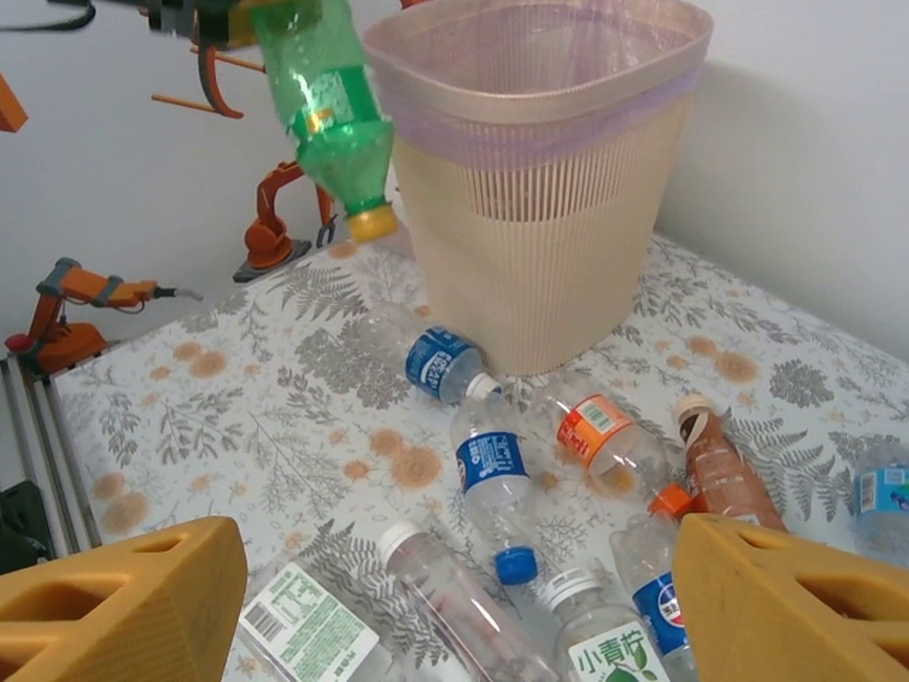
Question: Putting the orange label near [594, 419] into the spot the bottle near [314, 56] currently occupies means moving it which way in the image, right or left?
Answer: left

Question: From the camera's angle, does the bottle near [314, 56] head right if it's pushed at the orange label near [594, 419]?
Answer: yes

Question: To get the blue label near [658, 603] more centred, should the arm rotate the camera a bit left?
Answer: no

